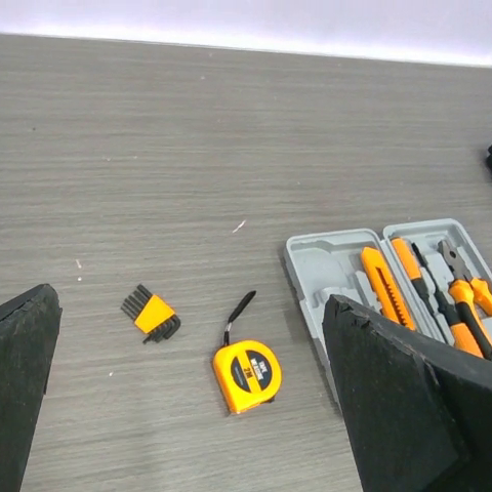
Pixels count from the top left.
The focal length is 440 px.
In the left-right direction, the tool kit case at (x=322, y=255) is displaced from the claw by 14.6 centimetres right.
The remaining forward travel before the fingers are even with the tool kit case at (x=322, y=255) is 24.1 centimetres.
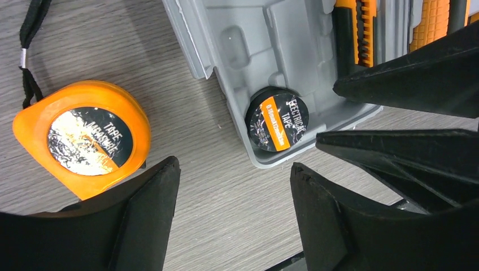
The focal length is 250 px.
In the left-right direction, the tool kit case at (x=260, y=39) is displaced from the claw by 1.6 centimetres right.
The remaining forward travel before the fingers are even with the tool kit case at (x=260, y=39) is 6.1 centimetres.
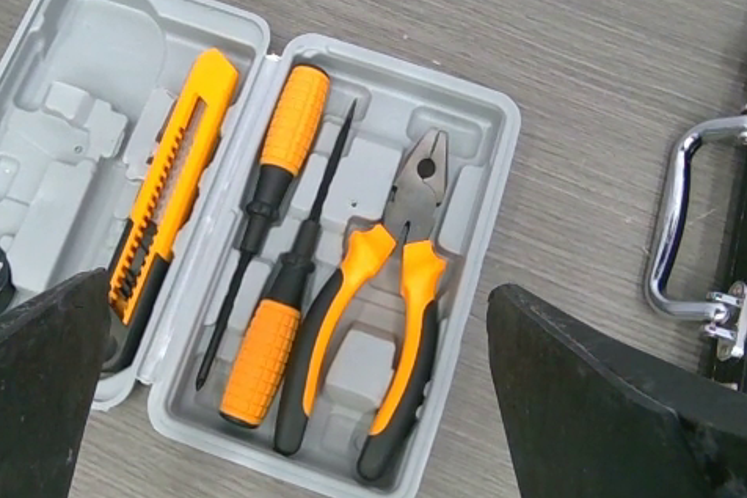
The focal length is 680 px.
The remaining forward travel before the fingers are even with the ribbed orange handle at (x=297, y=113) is 16.1 centimetres.
